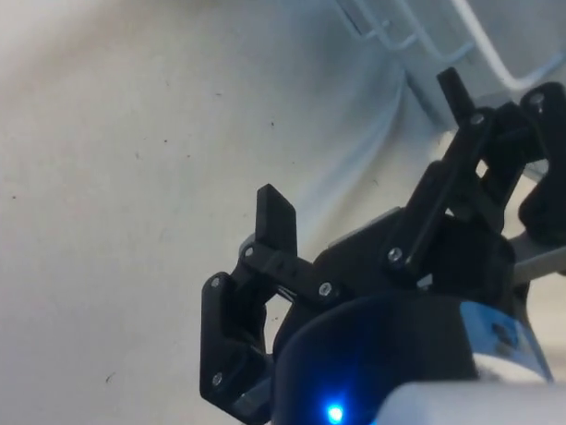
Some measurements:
Estimate the camera's range to the spot at (11, 247). Use a full sentence.
The estimated depth of the spot at (11, 247) from the camera is 21.2 inches.
Compared with the spot at (33, 29), is the spot at (13, 292) closer to the camera? Reply YES or NO.
NO
I'm trying to tell which is farther from the camera, the spot at (57, 162) or the spot at (168, 358). Use a full sentence.
Ranking the spot at (57, 162) and the spot at (168, 358) by depth, the farther comes out as the spot at (168, 358).
In the actual world, the spot at (168, 358) is how far from the spot at (13, 292)? Use a full sentence.
The actual distance between the spot at (168, 358) and the spot at (13, 292) is close to 6.7 inches.
What is the depth value of the spot at (108, 404)? Use a full sentence.
The camera sees the spot at (108, 404) at a depth of 24.5 inches.
Is the spot at (409, 135) less than 31 inches out from the lens? Reply YES or NO.
YES
distance from the spot at (33, 29) to the spot at (57, 162)? Use a full sentence.
Taking depth into account, the spot at (33, 29) and the spot at (57, 162) are 4.5 inches apart.
